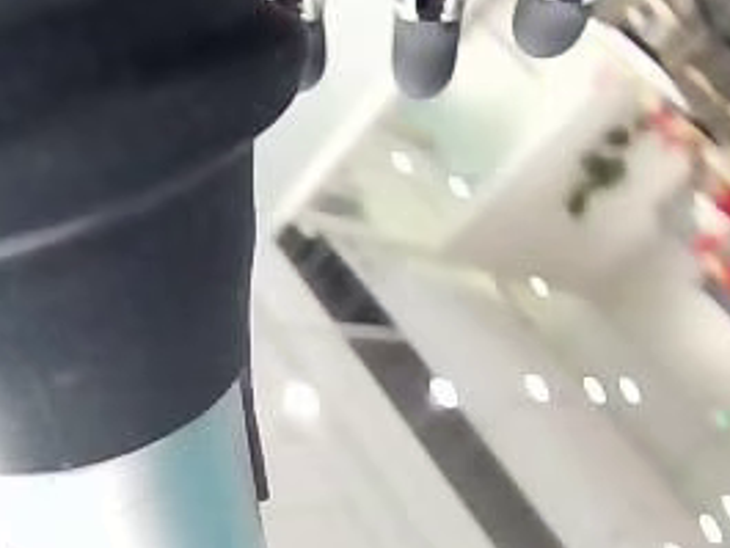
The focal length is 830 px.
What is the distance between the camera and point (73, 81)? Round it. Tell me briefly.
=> The camera sees point (73, 81) at a depth of 7 cm.
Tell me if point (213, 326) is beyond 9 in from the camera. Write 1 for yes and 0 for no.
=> 0
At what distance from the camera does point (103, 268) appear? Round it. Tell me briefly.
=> The distance between the lens and point (103, 268) is 8 cm.
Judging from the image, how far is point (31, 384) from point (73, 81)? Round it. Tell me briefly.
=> distance from point (31, 384) to point (73, 81) is roughly 3 cm
